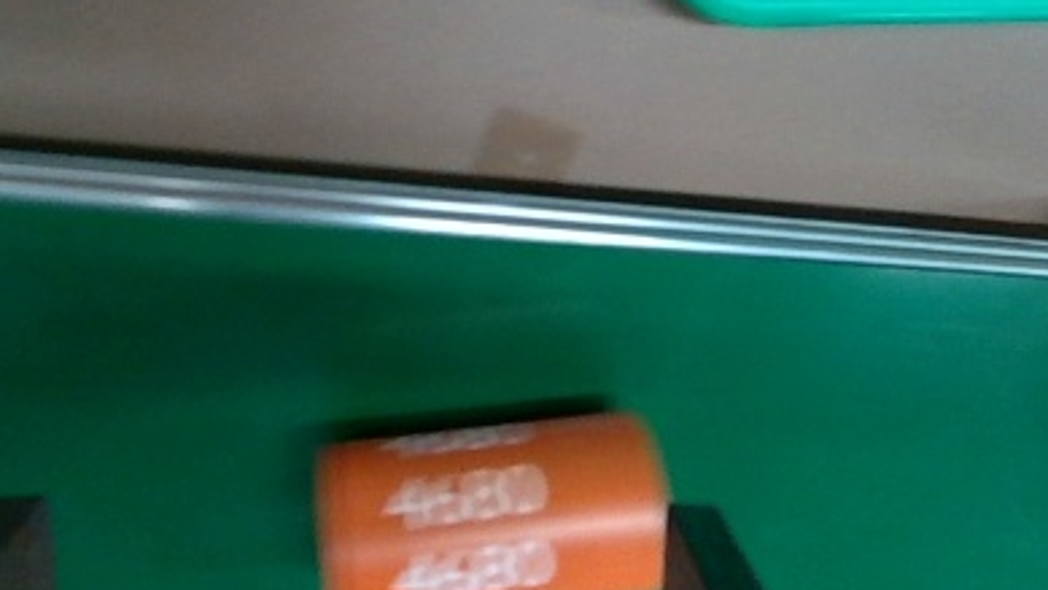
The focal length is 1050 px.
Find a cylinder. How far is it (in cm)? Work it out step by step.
Pixel: (505, 518)
Edges: (322, 541), (665, 499)
Size in the image = √((665 − 322)² + (541 − 499)²) = 346 px
Actual size ≈ 8.4 cm
Distance from the camera = focal length × actual size / size in the image = 1050 × 8.4 / 346 = 25.5 cm
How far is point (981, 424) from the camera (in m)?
0.290
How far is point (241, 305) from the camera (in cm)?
25.5
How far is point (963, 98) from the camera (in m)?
0.334
